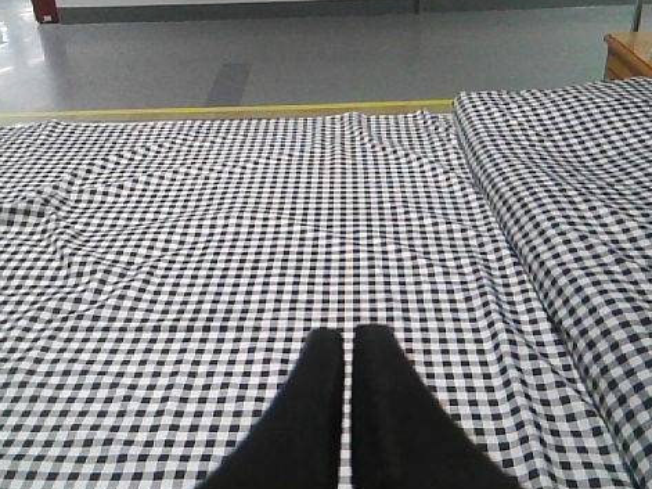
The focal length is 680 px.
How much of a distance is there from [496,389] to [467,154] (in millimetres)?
606

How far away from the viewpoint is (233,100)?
3162 millimetres

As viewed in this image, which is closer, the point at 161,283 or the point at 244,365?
the point at 244,365

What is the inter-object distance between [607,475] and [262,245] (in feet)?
1.87

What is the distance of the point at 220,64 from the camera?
367.4cm

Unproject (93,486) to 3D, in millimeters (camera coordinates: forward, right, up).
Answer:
(671, -216, -225)

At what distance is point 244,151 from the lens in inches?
53.50

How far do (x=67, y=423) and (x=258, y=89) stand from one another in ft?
8.82

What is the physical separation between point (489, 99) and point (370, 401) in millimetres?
1358

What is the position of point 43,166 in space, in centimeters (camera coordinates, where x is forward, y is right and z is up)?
(133.3, -53.8, 14.9)

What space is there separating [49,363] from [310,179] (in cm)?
55.8

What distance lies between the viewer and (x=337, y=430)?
8.5 centimetres

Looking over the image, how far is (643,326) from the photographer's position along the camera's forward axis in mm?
711

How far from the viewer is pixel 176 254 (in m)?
1.03

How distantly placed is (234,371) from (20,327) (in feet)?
0.99

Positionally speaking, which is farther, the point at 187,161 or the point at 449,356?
the point at 187,161

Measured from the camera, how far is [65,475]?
2.247 ft

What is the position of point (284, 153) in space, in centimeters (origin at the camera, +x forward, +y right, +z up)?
(134.5, -8.2, 18.0)

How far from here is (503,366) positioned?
776 mm

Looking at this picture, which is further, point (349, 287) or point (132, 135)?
point (132, 135)

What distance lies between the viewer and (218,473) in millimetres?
76

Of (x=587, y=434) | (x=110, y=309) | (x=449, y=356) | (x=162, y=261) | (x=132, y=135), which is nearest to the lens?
(x=587, y=434)

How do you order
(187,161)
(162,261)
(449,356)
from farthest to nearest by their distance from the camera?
1. (187,161)
2. (162,261)
3. (449,356)
